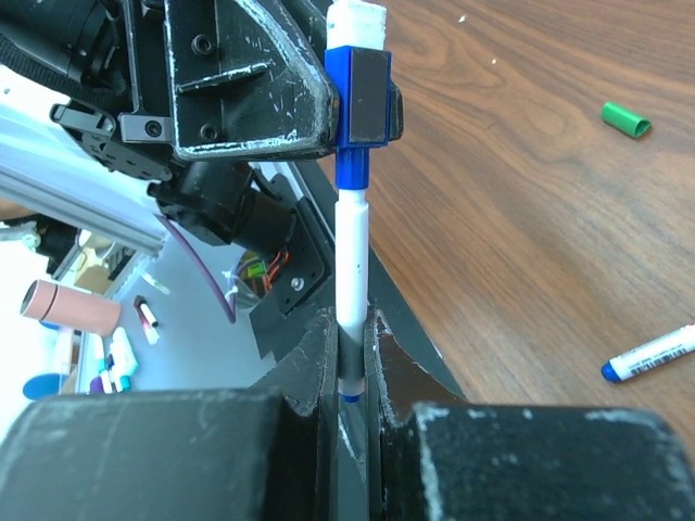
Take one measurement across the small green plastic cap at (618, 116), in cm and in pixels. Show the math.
Real span ≈ 3.0 cm
Opposite edges: (603, 109), (645, 130)
Span in pixels = sqrt((645 - 603)^2 + (130 - 109)^2) = 47 px
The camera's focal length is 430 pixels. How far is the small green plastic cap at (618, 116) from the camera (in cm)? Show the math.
Distance from the camera = focal length * real span / span in pixels = 430 * 3.0 / 47 = 27.4 cm
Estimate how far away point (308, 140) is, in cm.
10.6
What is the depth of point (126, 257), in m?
0.940
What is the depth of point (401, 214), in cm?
39.2
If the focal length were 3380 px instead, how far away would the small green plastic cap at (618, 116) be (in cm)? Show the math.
Distance from the camera = focal length * real span / span in pixels = 3380 * 3.0 / 47 = 215.7 cm
